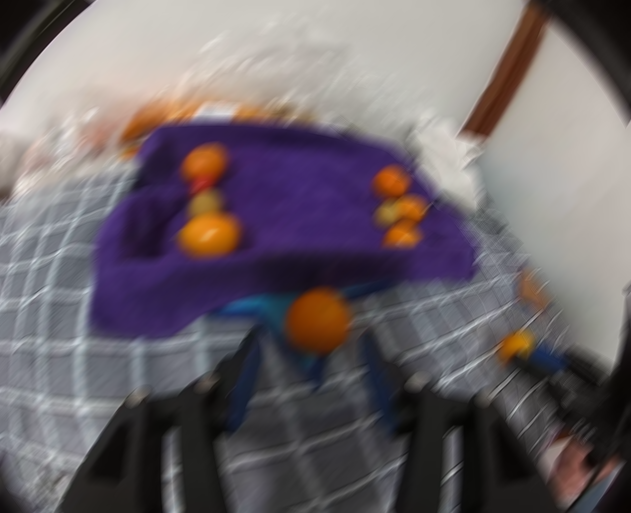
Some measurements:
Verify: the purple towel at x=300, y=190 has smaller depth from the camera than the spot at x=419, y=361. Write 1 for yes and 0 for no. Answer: 0
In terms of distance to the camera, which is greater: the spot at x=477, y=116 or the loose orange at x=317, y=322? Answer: the spot at x=477, y=116
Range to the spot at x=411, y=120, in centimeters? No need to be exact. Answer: roughly 41 cm
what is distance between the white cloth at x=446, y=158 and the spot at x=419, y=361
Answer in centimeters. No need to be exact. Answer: roughly 34 cm
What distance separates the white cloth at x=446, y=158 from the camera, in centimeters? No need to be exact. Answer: roughly 33 cm
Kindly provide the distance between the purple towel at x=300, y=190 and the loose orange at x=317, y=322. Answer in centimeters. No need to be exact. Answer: roughly 15 cm
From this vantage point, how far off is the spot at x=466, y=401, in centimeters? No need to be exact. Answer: roughly 7 cm
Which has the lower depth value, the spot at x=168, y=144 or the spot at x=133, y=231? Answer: the spot at x=133, y=231
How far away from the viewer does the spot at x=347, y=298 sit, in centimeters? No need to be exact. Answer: roughly 19 cm
